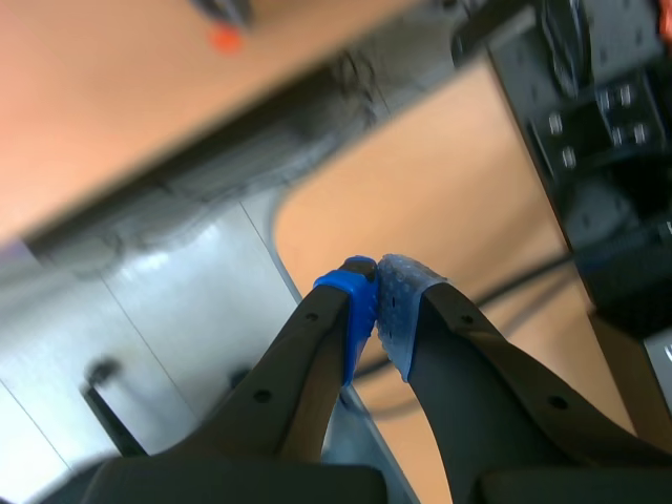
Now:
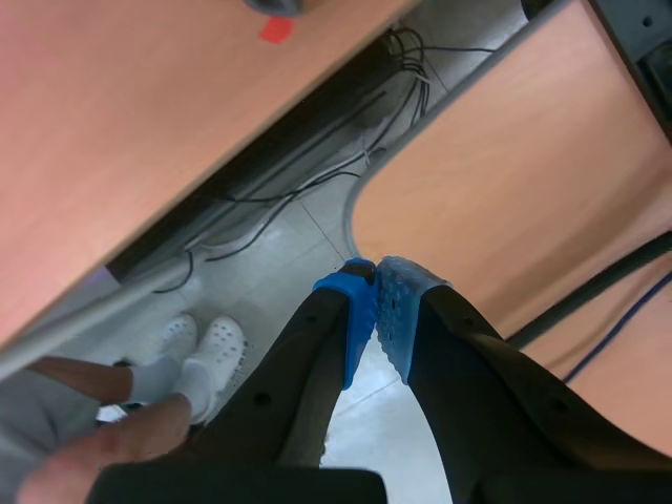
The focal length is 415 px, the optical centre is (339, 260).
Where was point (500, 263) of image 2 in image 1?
hidden
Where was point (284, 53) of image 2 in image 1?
[232, 65]
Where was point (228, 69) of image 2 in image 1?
[177, 71]
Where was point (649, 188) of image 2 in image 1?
[528, 228]
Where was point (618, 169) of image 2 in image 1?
[506, 209]
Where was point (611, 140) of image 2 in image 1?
[502, 184]
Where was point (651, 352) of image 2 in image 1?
hidden
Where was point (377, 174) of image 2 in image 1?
[304, 187]
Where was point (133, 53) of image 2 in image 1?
[84, 38]
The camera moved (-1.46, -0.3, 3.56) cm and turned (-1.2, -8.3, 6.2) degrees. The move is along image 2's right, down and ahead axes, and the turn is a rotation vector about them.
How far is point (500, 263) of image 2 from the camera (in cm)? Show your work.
Same point in image 1: hidden, so can't triangulate
Depth by eye ≈ 33.5 cm
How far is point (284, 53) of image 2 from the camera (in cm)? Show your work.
Same point in image 1: (232, 65)
Lens distortion: small
Corrected for the turn = (232, 65) rotated by (1.2, 8.3, -6.2) degrees = (273, 70)
Shift in y = 70 - 53 = 17 px
Pixels from centre = 70 - 260 = -190 px
Depth = (focal length * move down - pixels from centre * move ahead) / shift = (415 * (-0.3) - (-190) * 3.56) / 17 = (-124.5 - (-676.4)) / 17 = 551.9 / 17 = 32.5 cm
